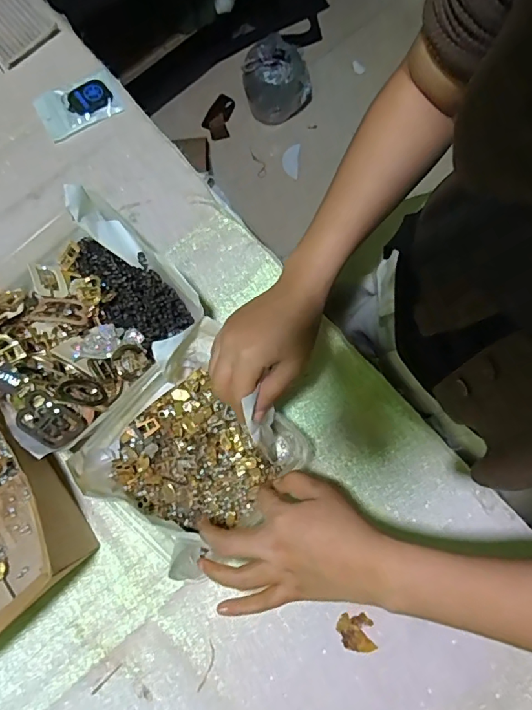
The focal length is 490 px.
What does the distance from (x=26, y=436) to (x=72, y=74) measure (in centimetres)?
45.3

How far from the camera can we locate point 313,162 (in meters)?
1.321

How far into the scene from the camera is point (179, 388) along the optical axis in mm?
483

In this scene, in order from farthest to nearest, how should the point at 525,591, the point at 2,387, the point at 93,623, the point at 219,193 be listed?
the point at 219,193
the point at 93,623
the point at 2,387
the point at 525,591

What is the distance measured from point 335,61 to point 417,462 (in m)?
1.242

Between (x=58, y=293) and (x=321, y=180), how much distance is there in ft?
3.228

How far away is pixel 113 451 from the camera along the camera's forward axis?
473 mm

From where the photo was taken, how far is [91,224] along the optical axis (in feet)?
1.535

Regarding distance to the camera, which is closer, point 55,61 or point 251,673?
point 251,673

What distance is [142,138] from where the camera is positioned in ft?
1.844

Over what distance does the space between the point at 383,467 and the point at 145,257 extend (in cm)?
32.9

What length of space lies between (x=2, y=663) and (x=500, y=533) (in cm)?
49.7

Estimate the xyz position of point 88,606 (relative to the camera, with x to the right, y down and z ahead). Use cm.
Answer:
(-17.5, 24.8, 48.6)

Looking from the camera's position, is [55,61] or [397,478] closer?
[397,478]

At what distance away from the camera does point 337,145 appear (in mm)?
1319

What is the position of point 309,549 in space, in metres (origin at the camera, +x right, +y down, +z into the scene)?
(0.031, 0.142, 0.363)

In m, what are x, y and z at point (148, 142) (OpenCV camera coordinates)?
(-0.139, -0.252, 0.561)

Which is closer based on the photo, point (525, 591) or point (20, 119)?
point (525, 591)

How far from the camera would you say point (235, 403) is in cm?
37.7

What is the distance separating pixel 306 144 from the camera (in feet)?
4.302

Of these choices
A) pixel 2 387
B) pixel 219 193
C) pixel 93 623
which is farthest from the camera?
pixel 219 193

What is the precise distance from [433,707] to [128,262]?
521 millimetres

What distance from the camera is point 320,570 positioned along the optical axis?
1.179 ft
